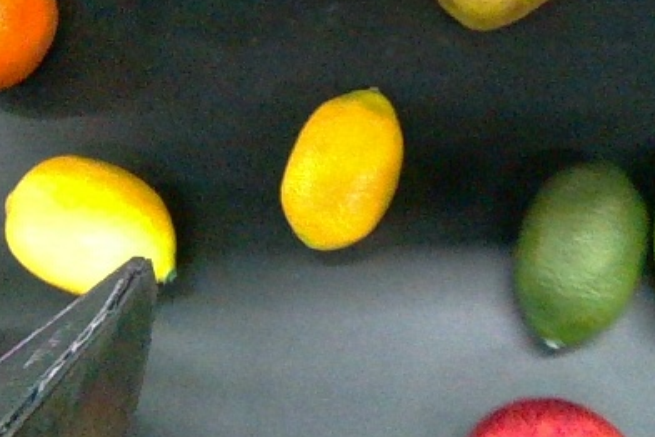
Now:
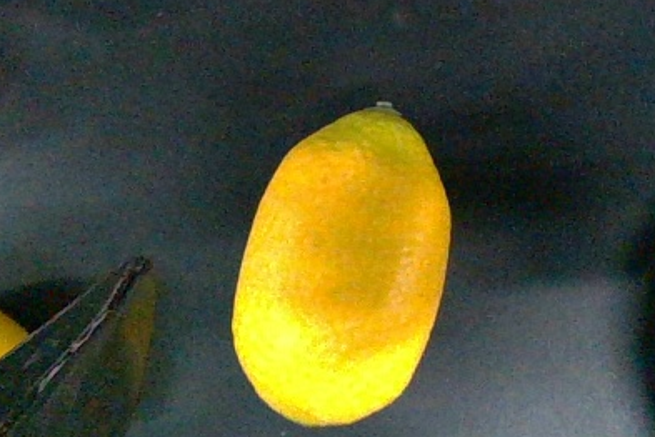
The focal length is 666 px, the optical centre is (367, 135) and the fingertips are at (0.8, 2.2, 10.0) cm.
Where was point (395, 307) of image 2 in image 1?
[367, 187]
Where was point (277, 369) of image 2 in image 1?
[300, 211]
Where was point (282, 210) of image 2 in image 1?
[312, 133]
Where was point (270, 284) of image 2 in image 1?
[302, 167]
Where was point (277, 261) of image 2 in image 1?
[307, 156]
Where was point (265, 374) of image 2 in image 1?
[294, 215]
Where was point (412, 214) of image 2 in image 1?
[382, 141]
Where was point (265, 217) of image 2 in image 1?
[302, 138]
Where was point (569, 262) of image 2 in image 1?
[465, 194]
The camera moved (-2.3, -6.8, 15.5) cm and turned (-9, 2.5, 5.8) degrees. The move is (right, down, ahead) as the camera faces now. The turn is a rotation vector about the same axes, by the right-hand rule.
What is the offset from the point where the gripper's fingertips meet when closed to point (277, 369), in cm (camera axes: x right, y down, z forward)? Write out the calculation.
Match in image 1: (300, 211)
Lens distortion: small
With the camera's turn undone = (300, 211) rotated by (9, -2.5, -5.8) degrees = (274, 114)
Disparity in y = 114 - 369 = -255 px
Pixels from centre = 114 - 135 = -21 px
Depth = (focal length * move down - pixels from centre * move ahead) / disparity = (666 * (-6.8) - (-21) * 15.5) / (-255) = (-4528.8 - (-325.5)) / (-255) = -4203.3 / (-255) = 16.5 cm
Right of the camera = (x - centre x) * depth / focal length = (277 - 367) * 16.5 / 666 = -2.2 cm
Down from the camera = (y - centre y) * depth / focal length = (369 - 135) * 16.5 / 666 = 5.8 cm
From the fingertips = (right, down, depth) - fingertips = (-2.2, 5.8, 16.5) - (0.8, 2.2, 10.0) = (-3.0, 3.6, 6.5) cm
Would the fingertips close on that exact spot? no
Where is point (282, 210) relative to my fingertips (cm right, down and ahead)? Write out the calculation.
Match in image 1: (312, 133)
Lens distortion: small
With the camera's turn undone = (312, 133) rotated by (9, -2.5, -5.8) degrees = (276, 35)
Disparity in y = 35 - 210 = -175 px
Pixels from centre = 35 - 135 = -100 px
Depth = (focal length * move down - pixels from centre * move ahead) / disparity = (666 * (-6.8) - (-100) * 15.5) / (-175) = (-4528.8 - (-1550)) / (-175) = -2978.8 / (-175) = 17.0 cm
Right of the camera = (x - centre x) * depth / focal length = (282 - 367) * 17.0 / 666 = -2.2 cm
Down from the camera = (y - centre y) * depth / focal length = (210 - 135) * 17.0 / 666 = 1.9 cm
From the fingertips = (right, down, depth) - fingertips = (-2.2, 1.9, 17.0) - (0.8, 2.2, 10.0) = (-3.0, -0.3, 7.0) cm
Would the fingertips close on that exact spot? no
